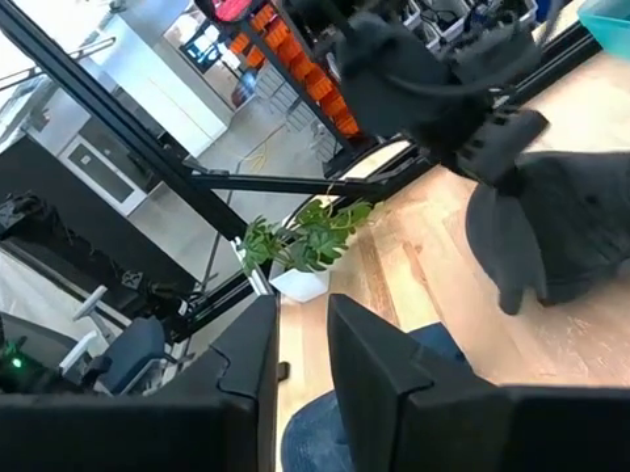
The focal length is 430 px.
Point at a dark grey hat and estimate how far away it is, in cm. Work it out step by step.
Position in the image: (562, 235)
Edge pixels: (568, 152), (570, 299)
Span in pixels = sqrt((570 - 568)^2 + (299 - 152)^2) = 147 px
Actual span ≈ 12.1 cm
Distance from the camera = focal length * actual span / span in pixels = 430 * 12.1 / 147 = 35.4 cm
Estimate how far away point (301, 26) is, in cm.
31.7
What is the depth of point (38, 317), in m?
2.158
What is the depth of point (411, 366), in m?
0.065
